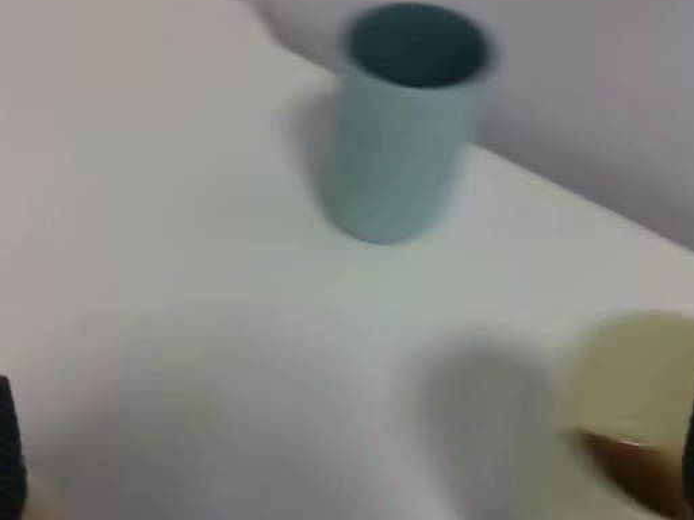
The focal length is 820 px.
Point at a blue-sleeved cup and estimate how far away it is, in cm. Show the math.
Location: (418, 62)
Edges: (358, 236), (434, 5)
Size in the image = sqrt((434 - 358)**2 + (236 - 5)**2) = 243 px
Real size ~ 11.8 cm
Distance from the camera = focal length * real size / size in the image = 820 * 11.8 / 243 = 39.8 cm
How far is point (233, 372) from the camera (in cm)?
35.3
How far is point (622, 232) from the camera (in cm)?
45.4
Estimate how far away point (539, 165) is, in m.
0.494
